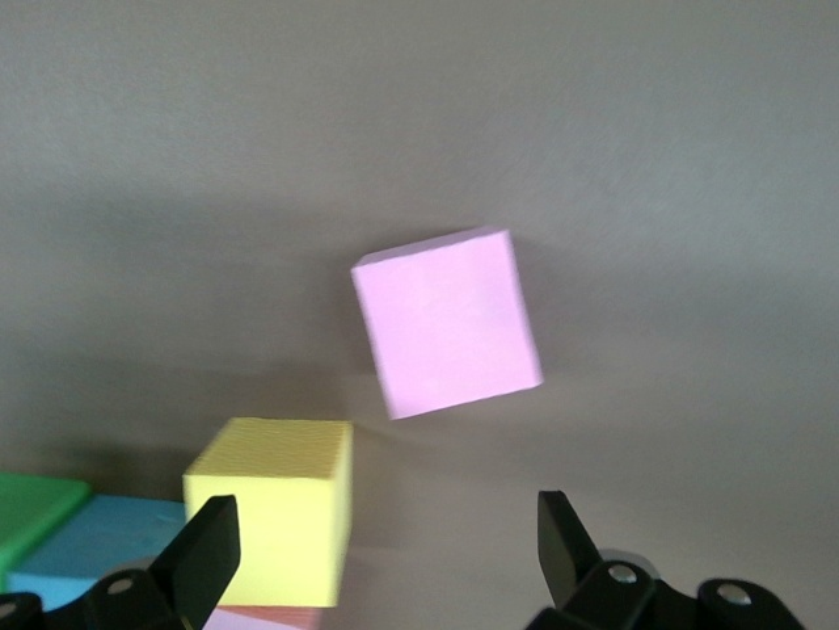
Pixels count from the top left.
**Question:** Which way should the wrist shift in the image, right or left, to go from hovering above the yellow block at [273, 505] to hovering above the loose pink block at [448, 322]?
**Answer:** right

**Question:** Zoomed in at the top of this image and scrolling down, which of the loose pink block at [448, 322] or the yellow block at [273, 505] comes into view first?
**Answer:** the loose pink block

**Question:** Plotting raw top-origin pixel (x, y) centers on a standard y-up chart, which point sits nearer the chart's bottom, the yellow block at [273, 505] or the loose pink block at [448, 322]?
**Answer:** the loose pink block

